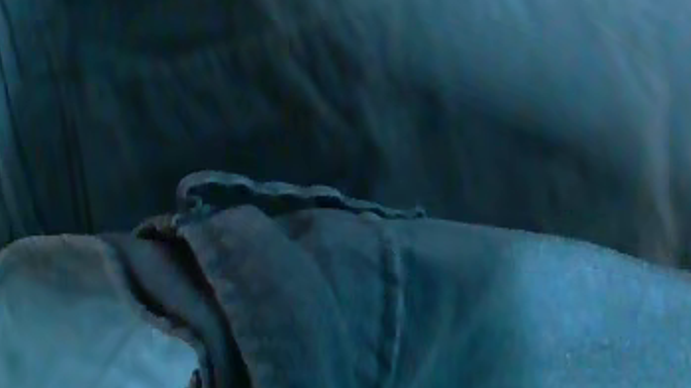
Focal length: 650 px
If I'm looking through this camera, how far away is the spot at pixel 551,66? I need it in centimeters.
36.0 cm.
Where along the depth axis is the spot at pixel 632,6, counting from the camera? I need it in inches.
15.5 in.
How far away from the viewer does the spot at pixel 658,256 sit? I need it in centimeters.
42.7 cm.
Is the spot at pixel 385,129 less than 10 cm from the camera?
No.
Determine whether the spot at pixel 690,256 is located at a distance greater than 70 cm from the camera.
No.
